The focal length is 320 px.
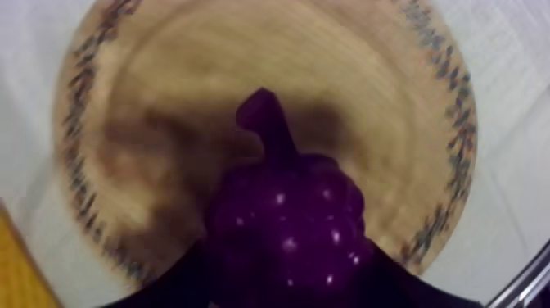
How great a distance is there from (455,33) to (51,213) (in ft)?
1.19

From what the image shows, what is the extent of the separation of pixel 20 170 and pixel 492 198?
0.41 meters

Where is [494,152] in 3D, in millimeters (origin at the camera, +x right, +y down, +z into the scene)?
(172, -3, 204)

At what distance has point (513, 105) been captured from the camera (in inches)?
7.73

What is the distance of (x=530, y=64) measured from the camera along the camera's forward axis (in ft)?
0.62

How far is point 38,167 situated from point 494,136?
38.2 centimetres

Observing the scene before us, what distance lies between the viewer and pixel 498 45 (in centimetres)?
18.8

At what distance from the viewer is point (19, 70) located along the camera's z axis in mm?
211

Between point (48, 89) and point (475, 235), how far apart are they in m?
0.38

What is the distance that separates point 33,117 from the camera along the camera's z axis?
0.716ft

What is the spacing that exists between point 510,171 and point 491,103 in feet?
0.20

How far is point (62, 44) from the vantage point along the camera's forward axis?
0.20 meters

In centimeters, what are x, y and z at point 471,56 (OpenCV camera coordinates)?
(14.4, -7.4, 19.1)

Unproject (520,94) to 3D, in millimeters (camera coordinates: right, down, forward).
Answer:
(197, -50, 194)

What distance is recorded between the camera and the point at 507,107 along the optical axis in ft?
0.65

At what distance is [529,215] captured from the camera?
212 millimetres

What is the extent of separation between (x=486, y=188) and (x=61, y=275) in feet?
1.28

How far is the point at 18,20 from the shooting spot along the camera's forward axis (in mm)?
201
